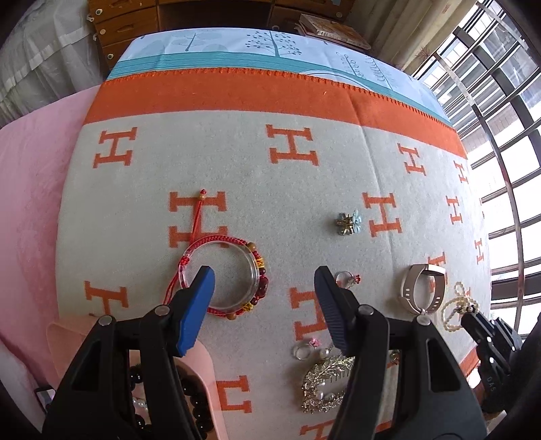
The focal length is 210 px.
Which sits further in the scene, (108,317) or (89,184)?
(89,184)

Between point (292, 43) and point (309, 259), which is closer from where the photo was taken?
point (309, 259)

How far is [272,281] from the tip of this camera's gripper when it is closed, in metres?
0.027

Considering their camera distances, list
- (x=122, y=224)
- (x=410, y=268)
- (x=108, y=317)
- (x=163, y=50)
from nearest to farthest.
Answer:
(x=108, y=317) → (x=122, y=224) → (x=410, y=268) → (x=163, y=50)

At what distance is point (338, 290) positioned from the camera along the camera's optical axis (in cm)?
9.1

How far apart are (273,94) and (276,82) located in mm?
24

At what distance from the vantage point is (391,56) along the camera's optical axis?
0.448 metres

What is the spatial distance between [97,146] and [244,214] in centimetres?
17.1

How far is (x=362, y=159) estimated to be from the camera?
7.85 inches

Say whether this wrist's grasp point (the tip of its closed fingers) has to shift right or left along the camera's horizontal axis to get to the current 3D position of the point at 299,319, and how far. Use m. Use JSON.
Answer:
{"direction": "right", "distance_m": 0.027}

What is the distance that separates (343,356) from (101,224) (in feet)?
0.768

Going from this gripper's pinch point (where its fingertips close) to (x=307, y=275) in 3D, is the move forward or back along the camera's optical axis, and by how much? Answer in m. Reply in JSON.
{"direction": "forward", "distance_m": 0.026}

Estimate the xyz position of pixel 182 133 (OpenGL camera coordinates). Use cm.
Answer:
(-7.6, 7.2, -17.1)

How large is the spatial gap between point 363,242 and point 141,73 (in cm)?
32.0

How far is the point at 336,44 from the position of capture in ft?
1.688

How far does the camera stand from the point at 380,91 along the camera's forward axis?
255mm

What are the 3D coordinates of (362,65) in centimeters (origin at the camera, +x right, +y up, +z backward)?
(17.6, 26.4, -27.5)

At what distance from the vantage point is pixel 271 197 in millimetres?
169

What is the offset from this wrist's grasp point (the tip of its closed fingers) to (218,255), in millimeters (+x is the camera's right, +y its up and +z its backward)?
(-35, 3, -18)

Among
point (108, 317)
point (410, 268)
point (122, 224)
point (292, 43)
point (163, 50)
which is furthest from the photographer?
point (292, 43)

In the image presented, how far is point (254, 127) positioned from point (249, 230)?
98 mm

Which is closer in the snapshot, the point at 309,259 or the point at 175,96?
the point at 309,259

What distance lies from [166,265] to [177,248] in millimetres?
16

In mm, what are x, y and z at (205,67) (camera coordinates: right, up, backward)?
(-73, 177, -202)

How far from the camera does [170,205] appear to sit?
0.152 meters

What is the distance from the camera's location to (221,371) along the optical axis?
0.405ft

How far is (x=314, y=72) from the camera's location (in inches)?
9.17
